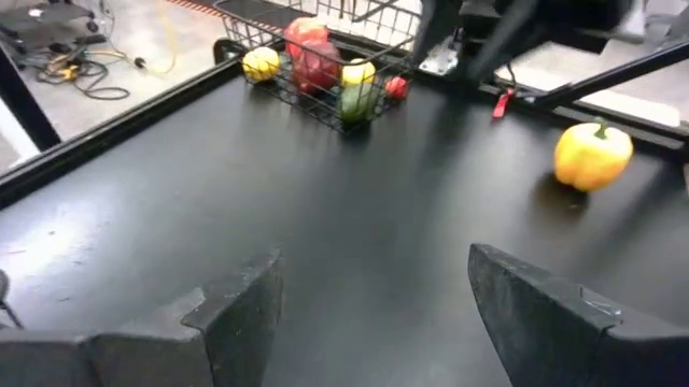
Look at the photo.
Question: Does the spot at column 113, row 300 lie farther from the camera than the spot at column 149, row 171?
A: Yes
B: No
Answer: B

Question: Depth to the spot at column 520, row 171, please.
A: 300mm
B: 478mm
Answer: B

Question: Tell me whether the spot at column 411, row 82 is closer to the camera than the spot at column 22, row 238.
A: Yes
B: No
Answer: B

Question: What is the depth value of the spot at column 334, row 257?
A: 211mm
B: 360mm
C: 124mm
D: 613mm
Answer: B

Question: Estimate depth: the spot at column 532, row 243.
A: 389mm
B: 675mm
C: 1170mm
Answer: A

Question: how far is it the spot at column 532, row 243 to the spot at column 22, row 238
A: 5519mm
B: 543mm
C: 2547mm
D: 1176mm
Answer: B

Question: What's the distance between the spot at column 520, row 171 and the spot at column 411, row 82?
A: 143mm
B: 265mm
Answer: B

